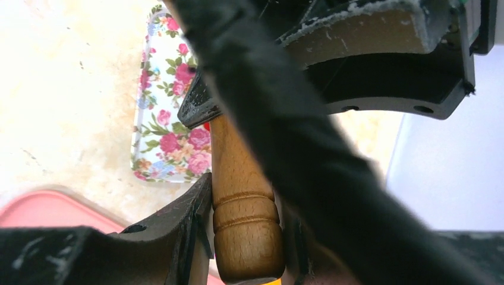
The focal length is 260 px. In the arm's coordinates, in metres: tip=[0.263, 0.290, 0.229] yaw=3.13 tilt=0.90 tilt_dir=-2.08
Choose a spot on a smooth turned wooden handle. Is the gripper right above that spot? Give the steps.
Smooth turned wooden handle: pixel (258, 225)
Spot straight below the gripper: (162, 144)
Gap right in the image ≈ -0.032 m (as if seen from straight overhead; perspective puts the point's pixel right of the landing spot)
Gap up in the image ≈ 0.004 m
Image right, in the arm's axes = (cos(yaw), sin(yaw)) = (cos(3.13), sin(3.13)) = (-1.000, 0.012)
Image up, in the arm's axes = (-sin(yaw), cos(yaw)) = (-0.012, -1.000)
Move = gap right · image right + gap up · image up = -0.032 · (-1.000, 0.012) + 0.004 · (-0.012, -1.000) = (0.032, -0.004) m
Target = tip + move = (0.263, 0.290) + (0.032, -0.004) = (0.295, 0.286) m
Length of the move = √(0.032² + (-0.004)²) = 0.032 m
Lined up (within 0.02 m)? 0.032 ≥ 0.02, so no
